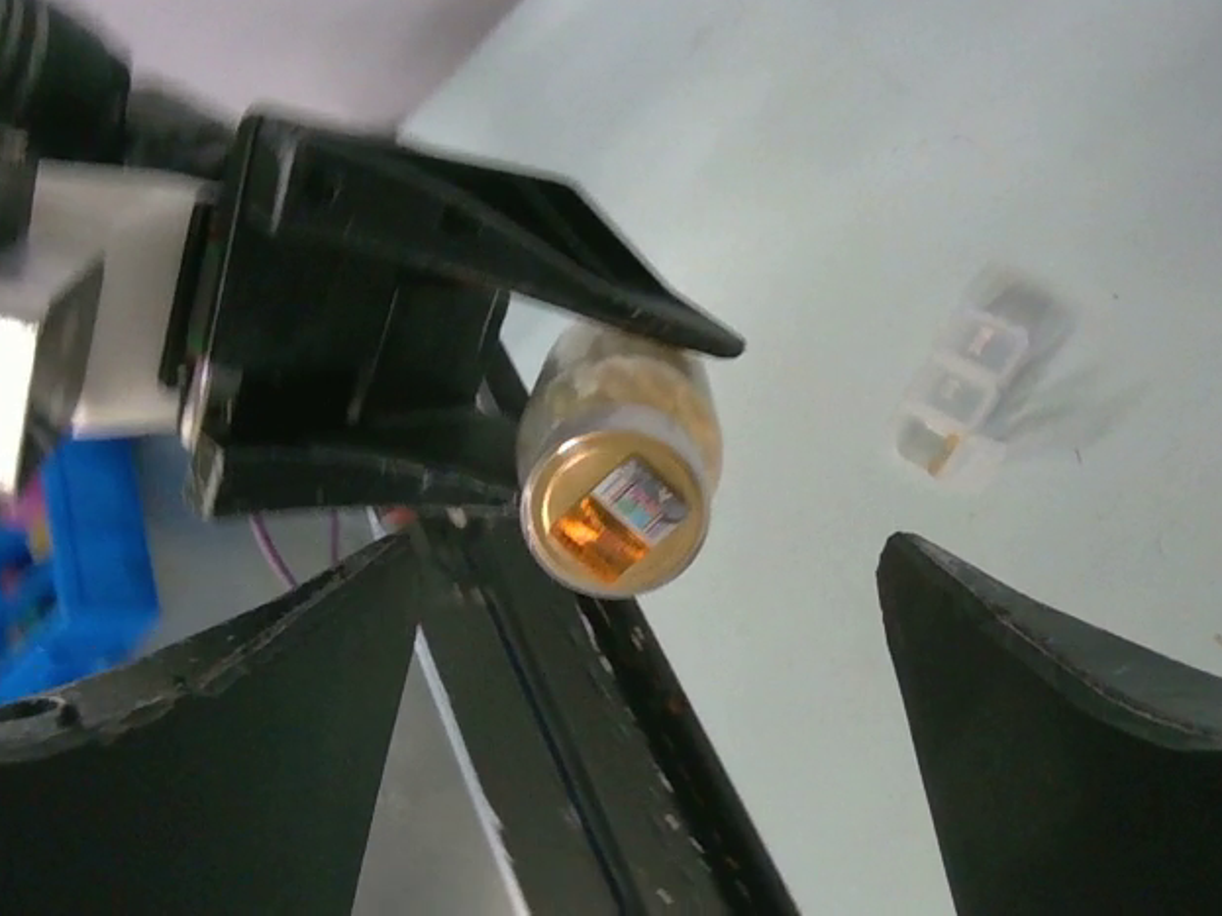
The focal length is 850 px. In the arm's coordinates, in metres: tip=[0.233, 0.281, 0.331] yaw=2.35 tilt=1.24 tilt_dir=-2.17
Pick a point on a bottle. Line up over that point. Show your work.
Bottle: at (618, 430)
Where the gripper would land: (962, 650)
Error right in the image ≈ -0.013 m
Error up in the image ≈ 0.027 m
Image right, in the arm's axes = (cos(yaw), sin(yaw)) = (cos(2.35), sin(2.35)) = (-0.703, 0.711)
Image up, in the arm's axes = (-sin(yaw), cos(yaw)) = (-0.711, -0.703)
Move = error right × image right + error up × image up = -0.013 × (-0.703, 0.711) + 0.027 × (-0.711, -0.703) = (-0.010, -0.028) m
Target = tip + move = (0.233, 0.281) + (-0.010, -0.028) = (0.223, 0.253) m
Length of the move = √((-0.010)² + (-0.028)²) = 0.030 m
Lined up before the move (within 0.02 m)? 0.030 ≥ 0.02, so no
